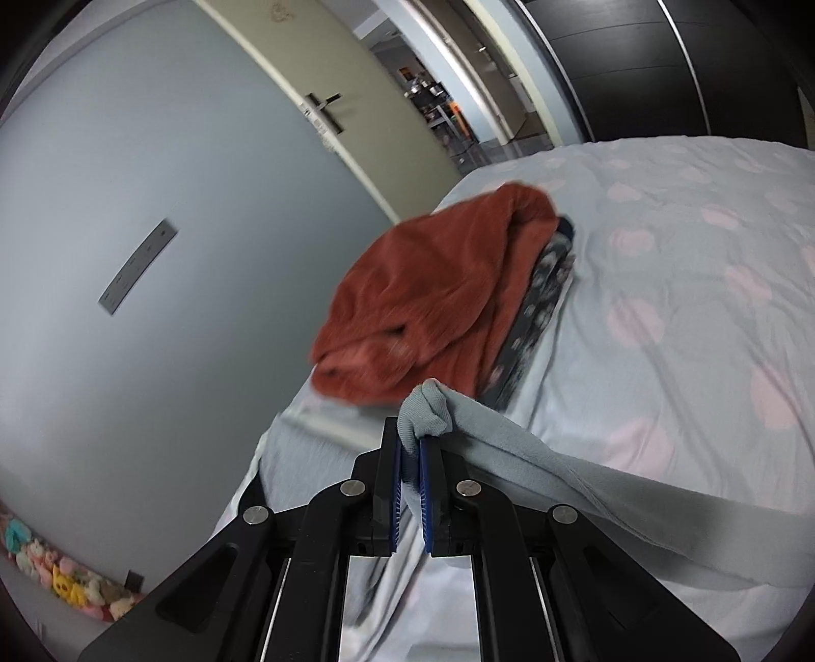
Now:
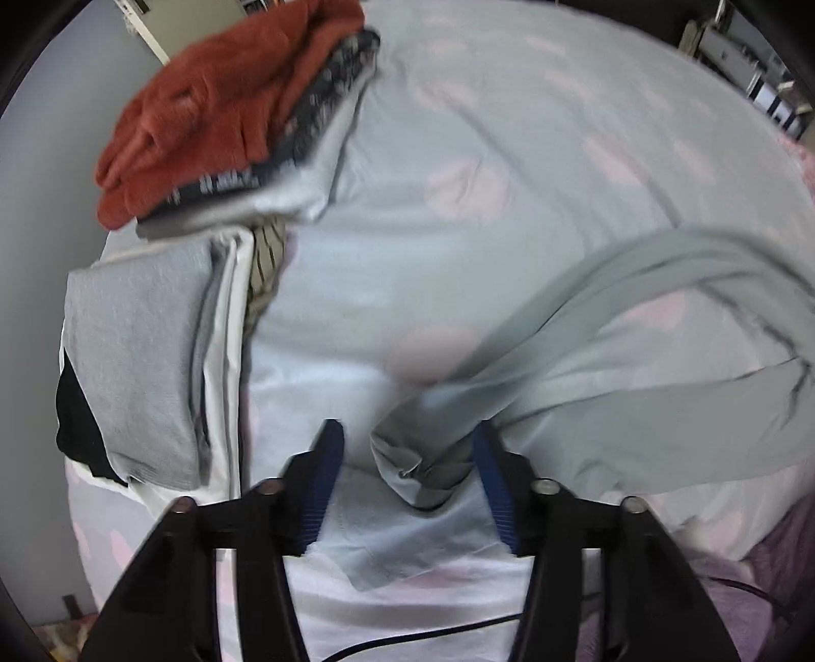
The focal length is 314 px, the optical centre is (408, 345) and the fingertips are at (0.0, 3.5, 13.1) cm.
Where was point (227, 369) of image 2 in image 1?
[406, 563]
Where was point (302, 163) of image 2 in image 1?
[504, 411]
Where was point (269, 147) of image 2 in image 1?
[477, 398]
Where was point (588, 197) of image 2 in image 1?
[740, 456]
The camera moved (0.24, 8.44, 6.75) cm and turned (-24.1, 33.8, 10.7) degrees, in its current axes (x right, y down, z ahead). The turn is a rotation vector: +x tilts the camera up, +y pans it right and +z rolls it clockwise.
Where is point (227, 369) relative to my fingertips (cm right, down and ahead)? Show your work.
Match in image 1: (406, 563)
Lens distortion: too large to triangulate
Estimated depth: about 20.0 cm
Right of the camera: about -13.1 cm
Down from the camera: about 1.8 cm
Offset = (right, down, depth) - fingertips = (-13.1, 1.8, 20.0) - (0.0, 3.5, 13.1) = (-13.1, -1.7, 6.9) cm
Is that point where the fingertips would close? no
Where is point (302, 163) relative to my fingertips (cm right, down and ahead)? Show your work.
Match in image 1: (504, 411)
Lens distortion: too large to triangulate
Estimated depth: about 20.9 cm
Right of the camera: about -8.4 cm
Down from the camera: about -14.5 cm
Offset = (right, down, depth) - fingertips = (-8.4, -14.5, 20.9) - (0.0, 3.5, 13.1) = (-8.4, -18.0, 7.8) cm
Is that point where the fingertips would close? no
